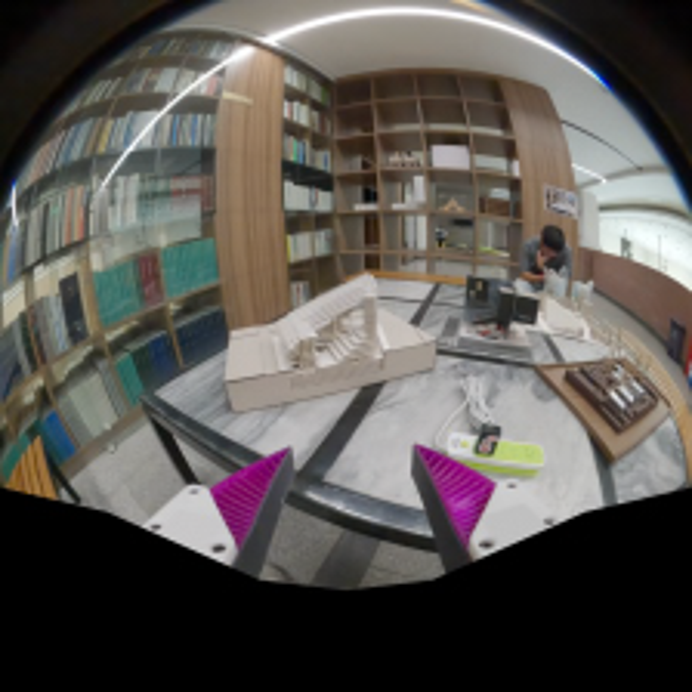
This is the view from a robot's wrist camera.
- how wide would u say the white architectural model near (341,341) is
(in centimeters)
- 23.0 cm
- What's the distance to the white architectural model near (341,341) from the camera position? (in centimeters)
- 68.2 cm
